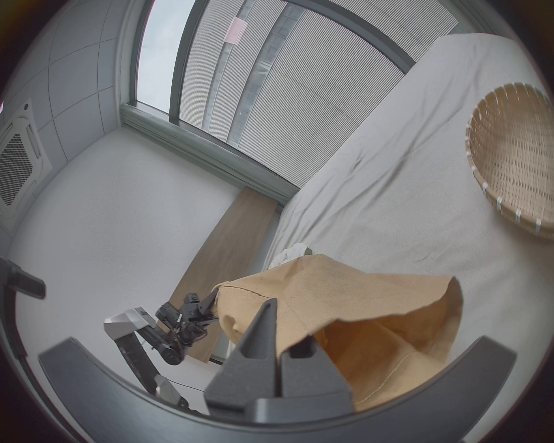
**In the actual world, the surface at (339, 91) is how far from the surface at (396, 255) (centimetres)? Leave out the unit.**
114.0

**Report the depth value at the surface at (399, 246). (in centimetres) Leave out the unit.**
25.9

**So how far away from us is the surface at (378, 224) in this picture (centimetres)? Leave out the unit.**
34.6

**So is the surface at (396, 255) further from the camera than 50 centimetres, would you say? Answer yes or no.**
no

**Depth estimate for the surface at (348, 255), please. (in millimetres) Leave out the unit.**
400

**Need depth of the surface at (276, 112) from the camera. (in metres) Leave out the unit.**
1.045

